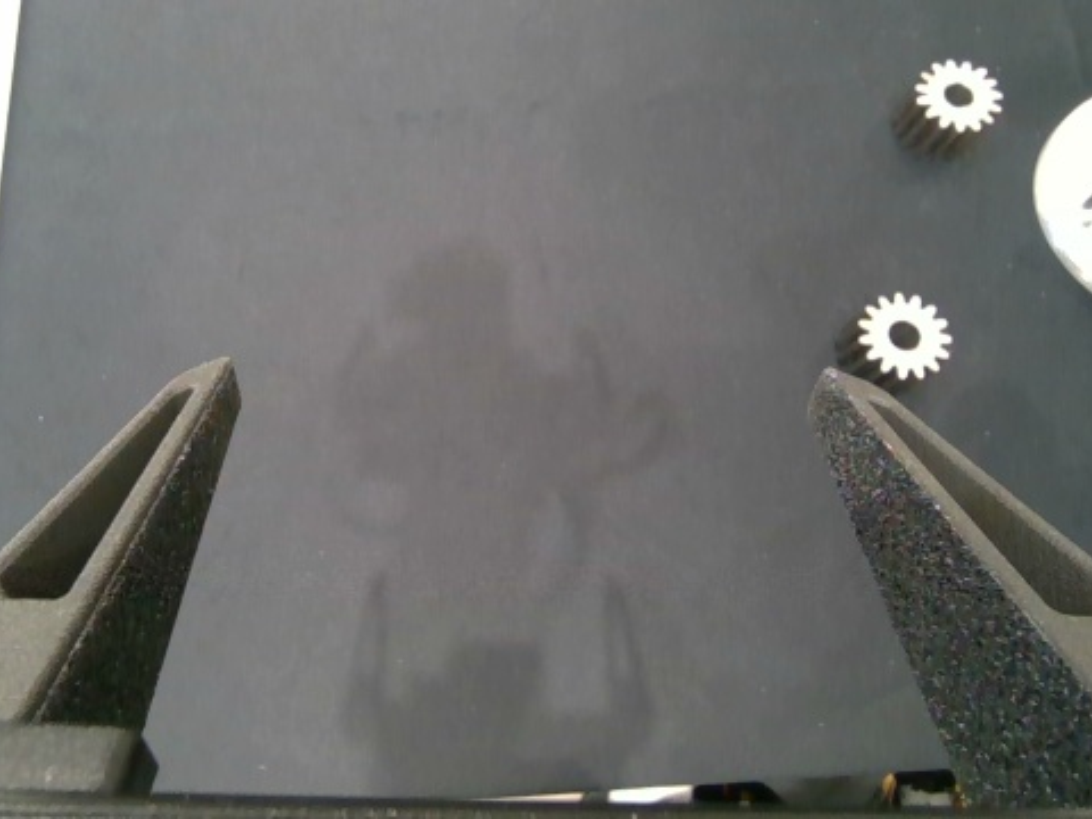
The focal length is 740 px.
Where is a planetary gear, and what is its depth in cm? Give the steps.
Position in the image: (952, 105)
Edges: (915, 90), (981, 129)
Size in pixels = √((981 − 915)² + (129 − 90)²) = 77 px
Actual size ≈ 3.8 cm
Distance from the camera = focal length × actual size ÷ size in pixels = 740 × 3.8 ÷ 77 = 36.5 cm
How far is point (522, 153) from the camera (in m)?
0.401
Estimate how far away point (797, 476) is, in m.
0.350
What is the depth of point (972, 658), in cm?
8.4
